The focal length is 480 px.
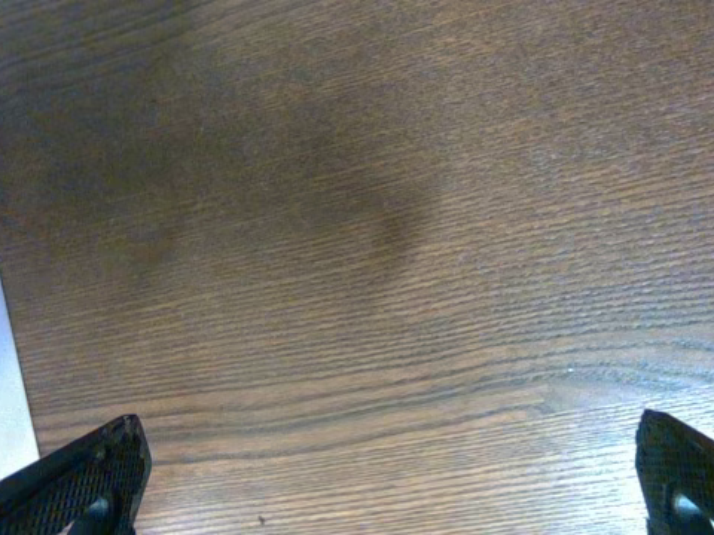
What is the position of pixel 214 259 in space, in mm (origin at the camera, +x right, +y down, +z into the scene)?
(-57, -3, 197)

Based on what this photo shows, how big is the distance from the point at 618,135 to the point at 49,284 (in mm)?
236

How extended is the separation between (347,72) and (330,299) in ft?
0.288

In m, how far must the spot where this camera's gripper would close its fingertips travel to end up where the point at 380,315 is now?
0.092

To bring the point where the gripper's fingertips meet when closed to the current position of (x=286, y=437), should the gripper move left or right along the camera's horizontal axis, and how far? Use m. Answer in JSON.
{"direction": "left", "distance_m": 0.032}

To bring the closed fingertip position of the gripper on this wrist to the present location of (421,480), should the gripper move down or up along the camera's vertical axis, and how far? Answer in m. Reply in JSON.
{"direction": "down", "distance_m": 0.047}

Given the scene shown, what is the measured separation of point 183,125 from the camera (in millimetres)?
198

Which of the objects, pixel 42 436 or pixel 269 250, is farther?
pixel 42 436

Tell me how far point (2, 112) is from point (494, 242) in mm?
216

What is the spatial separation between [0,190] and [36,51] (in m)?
0.062

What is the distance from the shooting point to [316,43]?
7.38 inches

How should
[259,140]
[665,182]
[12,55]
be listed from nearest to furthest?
[665,182], [259,140], [12,55]

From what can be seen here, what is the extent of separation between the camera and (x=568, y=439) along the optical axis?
0.567ft

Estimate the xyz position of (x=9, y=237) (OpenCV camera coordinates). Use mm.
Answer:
(-150, -13, 215)

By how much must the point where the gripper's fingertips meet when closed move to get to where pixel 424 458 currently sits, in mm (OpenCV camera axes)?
(22, 38, 88)

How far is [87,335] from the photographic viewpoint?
0.209 m

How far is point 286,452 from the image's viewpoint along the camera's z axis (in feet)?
0.635

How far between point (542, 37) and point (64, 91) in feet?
0.640

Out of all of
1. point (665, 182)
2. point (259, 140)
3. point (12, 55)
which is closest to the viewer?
point (665, 182)

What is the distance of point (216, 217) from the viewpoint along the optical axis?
19.7 centimetres

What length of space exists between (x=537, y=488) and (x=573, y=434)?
0.024m

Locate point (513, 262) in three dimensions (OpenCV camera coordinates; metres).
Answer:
(0.058, -0.002, 0.175)

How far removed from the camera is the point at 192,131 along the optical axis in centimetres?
19.8

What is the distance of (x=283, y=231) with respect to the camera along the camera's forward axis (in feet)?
0.629

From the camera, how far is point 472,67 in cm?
17.7

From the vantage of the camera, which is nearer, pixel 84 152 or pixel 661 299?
pixel 661 299
